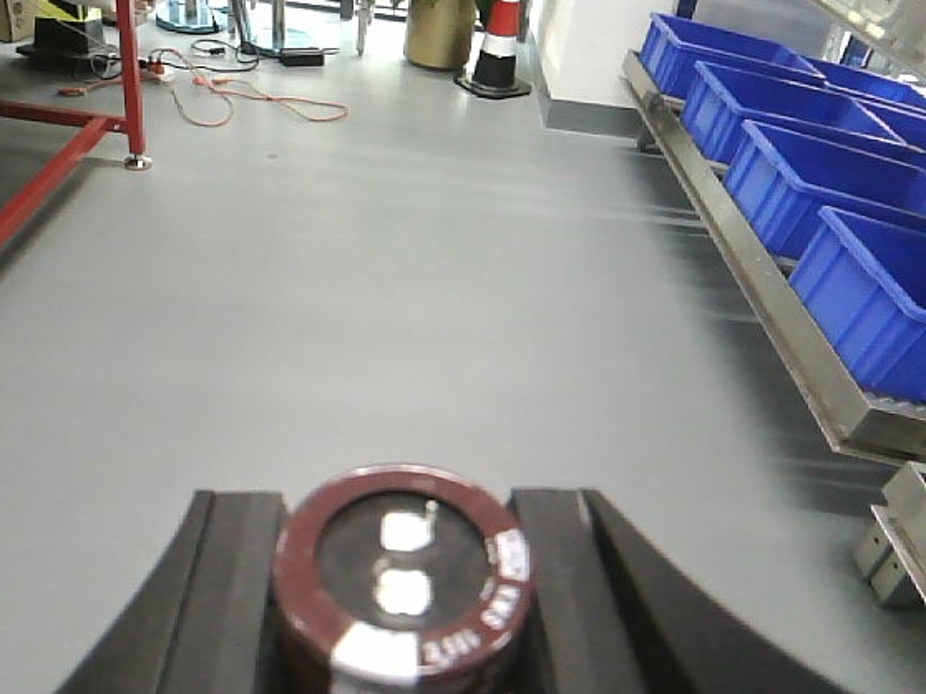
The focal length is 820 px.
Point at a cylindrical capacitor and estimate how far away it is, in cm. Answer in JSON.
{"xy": [404, 565], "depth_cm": 10.1}
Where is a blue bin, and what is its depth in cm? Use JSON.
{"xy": [857, 278], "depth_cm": 139.6}
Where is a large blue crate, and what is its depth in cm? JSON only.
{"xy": [784, 175], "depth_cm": 167.5}
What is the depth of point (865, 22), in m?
1.47
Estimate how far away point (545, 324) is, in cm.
202.0
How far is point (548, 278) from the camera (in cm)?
220.0
